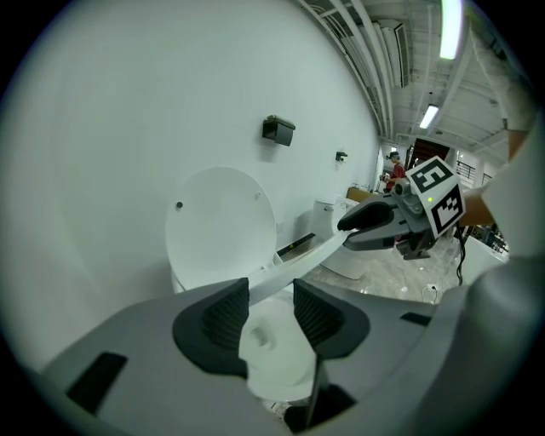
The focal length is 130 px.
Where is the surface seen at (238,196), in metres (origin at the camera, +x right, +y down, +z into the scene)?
(-0.102, -0.068, 0.406)

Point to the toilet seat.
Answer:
(317, 250)

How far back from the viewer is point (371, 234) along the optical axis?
15.8 cm

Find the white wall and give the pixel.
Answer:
[127,128]

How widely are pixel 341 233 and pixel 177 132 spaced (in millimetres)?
673

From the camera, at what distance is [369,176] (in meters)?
3.09

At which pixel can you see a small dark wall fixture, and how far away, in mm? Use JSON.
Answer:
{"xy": [278, 130], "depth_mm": 625}

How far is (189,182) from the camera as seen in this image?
0.30 m

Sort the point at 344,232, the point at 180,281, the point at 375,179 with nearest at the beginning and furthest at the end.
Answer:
the point at 344,232 < the point at 180,281 < the point at 375,179

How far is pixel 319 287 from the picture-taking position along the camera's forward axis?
78mm

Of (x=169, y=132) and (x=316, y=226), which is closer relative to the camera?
(x=169, y=132)

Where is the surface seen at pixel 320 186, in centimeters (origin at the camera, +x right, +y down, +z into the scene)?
(55.0, -33.3, 133.7)

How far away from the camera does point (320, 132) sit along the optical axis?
1019 millimetres

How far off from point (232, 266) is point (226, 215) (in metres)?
0.18

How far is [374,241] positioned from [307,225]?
1320 millimetres

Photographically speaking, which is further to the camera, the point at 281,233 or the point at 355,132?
the point at 355,132

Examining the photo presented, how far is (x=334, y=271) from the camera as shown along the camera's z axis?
3.593ft

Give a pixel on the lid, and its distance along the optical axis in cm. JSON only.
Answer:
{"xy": [220, 225], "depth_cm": 38.1}

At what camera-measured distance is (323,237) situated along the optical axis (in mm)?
1088

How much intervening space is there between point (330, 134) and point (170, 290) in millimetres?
1891

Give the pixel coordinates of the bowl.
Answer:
(275, 362)

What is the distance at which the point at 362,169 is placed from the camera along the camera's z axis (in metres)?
2.39
